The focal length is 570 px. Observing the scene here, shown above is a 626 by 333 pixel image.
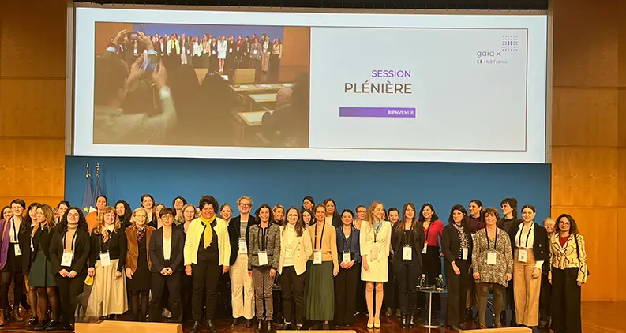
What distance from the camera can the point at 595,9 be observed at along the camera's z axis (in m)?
8.09

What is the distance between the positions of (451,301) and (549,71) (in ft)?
12.3

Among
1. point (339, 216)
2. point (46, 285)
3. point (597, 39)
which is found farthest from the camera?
point (597, 39)

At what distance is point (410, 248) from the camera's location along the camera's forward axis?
613 cm

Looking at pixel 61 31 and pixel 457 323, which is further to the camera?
pixel 61 31

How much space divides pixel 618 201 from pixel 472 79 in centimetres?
272

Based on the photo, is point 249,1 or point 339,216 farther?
point 249,1

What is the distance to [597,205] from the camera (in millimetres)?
8149

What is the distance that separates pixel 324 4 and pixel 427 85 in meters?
1.87

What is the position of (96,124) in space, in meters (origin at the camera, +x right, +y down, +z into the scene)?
(-2.97, -0.58, 7.79)

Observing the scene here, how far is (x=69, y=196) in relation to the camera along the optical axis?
8.07m

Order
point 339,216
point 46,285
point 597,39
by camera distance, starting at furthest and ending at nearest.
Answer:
point 597,39 → point 339,216 → point 46,285

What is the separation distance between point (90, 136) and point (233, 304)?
341cm

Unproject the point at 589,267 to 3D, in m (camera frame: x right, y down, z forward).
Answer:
(3.84, 1.40, 8.08)

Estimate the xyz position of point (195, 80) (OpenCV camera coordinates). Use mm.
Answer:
(-1624, -1193, 7861)

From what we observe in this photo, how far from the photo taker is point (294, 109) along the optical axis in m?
7.89

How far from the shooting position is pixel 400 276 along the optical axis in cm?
628

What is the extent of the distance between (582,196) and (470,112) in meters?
2.03

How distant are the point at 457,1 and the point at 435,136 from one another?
6.53ft

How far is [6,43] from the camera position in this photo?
786 centimetres

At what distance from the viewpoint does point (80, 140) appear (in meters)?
7.79

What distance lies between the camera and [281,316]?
6.29 meters

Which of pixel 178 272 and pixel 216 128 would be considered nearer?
pixel 178 272
